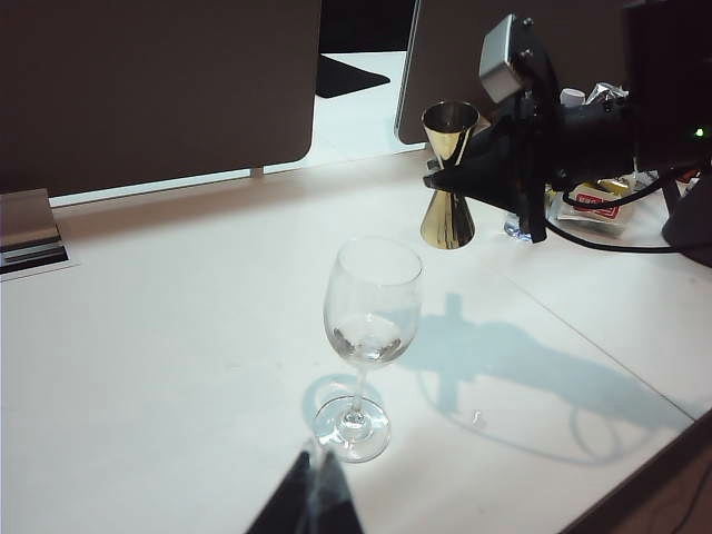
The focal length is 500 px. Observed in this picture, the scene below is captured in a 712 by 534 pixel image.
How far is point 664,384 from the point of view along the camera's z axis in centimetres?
60.1

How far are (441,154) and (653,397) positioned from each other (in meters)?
0.40

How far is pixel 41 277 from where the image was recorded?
616 millimetres

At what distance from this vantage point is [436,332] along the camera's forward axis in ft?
2.05

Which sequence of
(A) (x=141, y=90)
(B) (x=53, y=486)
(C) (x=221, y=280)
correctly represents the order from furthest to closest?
(A) (x=141, y=90) → (C) (x=221, y=280) → (B) (x=53, y=486)

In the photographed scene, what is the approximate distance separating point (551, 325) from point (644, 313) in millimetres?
155

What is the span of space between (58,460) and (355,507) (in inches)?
10.11

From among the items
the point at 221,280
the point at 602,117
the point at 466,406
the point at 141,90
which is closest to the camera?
the point at 602,117

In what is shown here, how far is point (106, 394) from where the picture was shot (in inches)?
19.40

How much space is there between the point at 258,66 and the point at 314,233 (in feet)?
0.88

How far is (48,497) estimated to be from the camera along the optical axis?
0.41 m

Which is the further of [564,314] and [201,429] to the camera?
[564,314]

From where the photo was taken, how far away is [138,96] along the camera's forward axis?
70.2 centimetres

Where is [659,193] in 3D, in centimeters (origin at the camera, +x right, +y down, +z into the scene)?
(61.3, -15.7, 106.0)

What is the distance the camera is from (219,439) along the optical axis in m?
0.47

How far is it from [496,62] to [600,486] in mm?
394

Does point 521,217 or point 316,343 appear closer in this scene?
point 521,217

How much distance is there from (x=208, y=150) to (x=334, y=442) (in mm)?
532

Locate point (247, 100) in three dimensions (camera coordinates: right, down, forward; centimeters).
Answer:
(-18.5, -26.4, 79.7)

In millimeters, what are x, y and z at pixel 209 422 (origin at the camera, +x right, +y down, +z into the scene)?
(-148, 146, 481)

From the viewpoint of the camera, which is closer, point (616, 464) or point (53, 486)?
point (53, 486)

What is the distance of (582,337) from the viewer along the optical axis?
0.65 metres

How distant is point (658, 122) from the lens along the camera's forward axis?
0.35m
